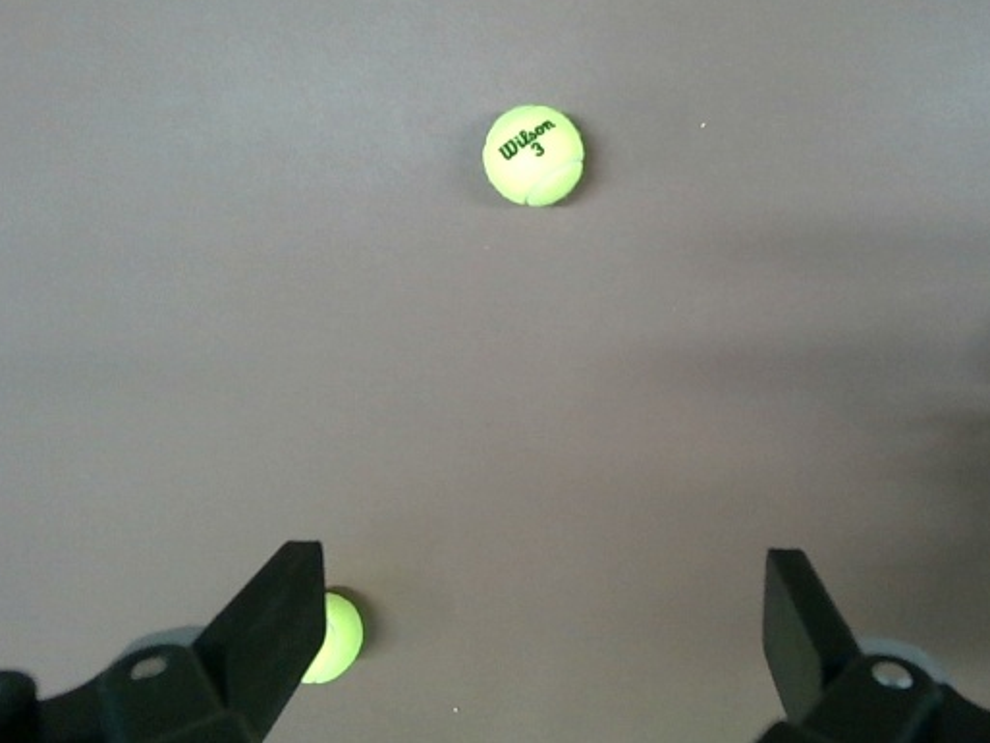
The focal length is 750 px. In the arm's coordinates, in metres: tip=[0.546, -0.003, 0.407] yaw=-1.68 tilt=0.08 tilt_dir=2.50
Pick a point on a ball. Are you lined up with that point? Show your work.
Ball: pixel (533, 149)
Where the gripper would land: (600, 306)
Error right in the image ≈ -0.040 m
Error up in the image ≈ 0.114 m
Image right, in the arm's axes = (cos(yaw), sin(yaw)) = (cos(-1.68), sin(-1.68)) = (-0.109, -0.994)
Image up, in the arm's axes = (-sin(yaw), cos(yaw)) = (0.994, -0.109)
Move = error right * image right + error up * image up = -0.040 * (-0.109, -0.994) + 0.114 * (0.994, -0.109) = (0.118, 0.027) m
Goal = tip + move = (0.546, -0.003) + (0.118, 0.027) = (0.664, 0.024) m
Distance to move = sqrt(0.118^2 + 0.027^2) = 0.121 m
Lined up (within 0.02 m)? 0.121 >= 0.02, so no
